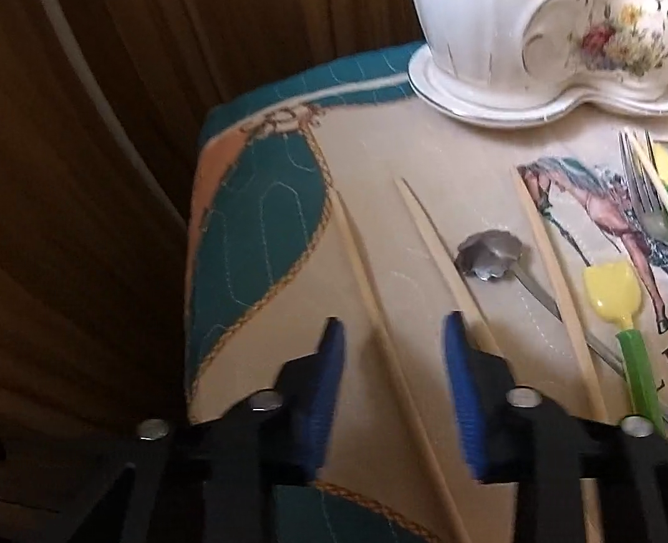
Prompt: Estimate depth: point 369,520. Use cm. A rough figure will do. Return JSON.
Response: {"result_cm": 11}

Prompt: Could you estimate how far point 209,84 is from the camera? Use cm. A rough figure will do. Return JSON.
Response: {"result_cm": 39}

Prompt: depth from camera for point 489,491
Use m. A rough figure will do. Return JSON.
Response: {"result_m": 0.11}

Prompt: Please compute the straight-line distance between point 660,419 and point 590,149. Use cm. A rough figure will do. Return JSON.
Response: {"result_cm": 15}

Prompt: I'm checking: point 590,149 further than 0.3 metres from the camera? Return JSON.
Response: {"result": false}

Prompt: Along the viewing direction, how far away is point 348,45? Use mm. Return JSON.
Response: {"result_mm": 382}

